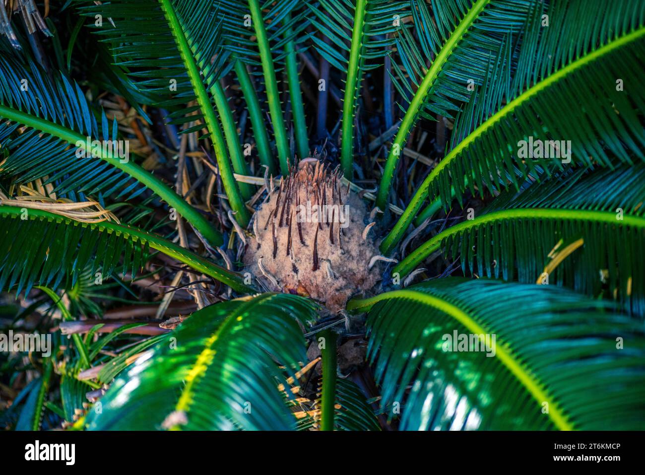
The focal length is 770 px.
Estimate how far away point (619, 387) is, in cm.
89.4
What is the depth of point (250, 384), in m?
0.962
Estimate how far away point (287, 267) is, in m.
1.249
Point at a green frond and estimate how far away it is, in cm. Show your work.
Location: (214, 371)
Edge pixels: (88, 427), (315, 313)
Apparent size = √((315 − 88)² + (427 − 313)²) = 254 px
Physical size ≈ 31.7 cm
Distance from the camera = focal length × physical size ÷ apparent size = 770 × 31.7 ÷ 254 = 96.1 cm
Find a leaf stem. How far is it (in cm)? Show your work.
Location: (296, 96)
Edge pixels: (287, 15), (302, 158)
Apparent size = √((302 − 287)² + (158 − 15)²) = 144 px
Physical size ≈ 25.3 cm
Distance from the camera = focal length × physical size ÷ apparent size = 770 × 25.3 ÷ 144 = 135.3 cm
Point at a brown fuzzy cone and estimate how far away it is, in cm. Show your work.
Location: (313, 238)
Edge pixels: (289, 175), (339, 309)
Apparent size = √((339 − 289)² + (309 − 175)²) = 143 px
Physical size ≈ 23.3 cm
Distance from the camera = focal length × physical size ÷ apparent size = 770 × 23.3 ÷ 143 = 125.5 cm
